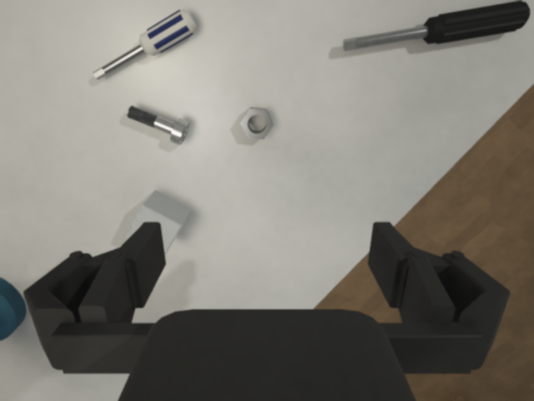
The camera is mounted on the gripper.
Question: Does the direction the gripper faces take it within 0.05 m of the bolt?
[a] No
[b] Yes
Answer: a

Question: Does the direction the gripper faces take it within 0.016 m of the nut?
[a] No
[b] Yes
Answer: a

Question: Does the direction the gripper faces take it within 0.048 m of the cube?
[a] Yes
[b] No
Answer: b

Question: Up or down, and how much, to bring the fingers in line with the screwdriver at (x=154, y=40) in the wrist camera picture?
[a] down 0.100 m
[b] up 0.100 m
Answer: b

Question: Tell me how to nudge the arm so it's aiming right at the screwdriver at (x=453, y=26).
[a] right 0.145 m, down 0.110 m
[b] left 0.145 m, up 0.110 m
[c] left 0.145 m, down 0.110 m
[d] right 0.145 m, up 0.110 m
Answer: d

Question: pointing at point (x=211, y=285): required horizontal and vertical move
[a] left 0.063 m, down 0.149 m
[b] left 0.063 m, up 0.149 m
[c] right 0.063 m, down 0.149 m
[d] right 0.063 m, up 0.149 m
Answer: a

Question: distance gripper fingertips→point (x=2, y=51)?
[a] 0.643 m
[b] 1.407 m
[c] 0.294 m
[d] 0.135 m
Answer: c

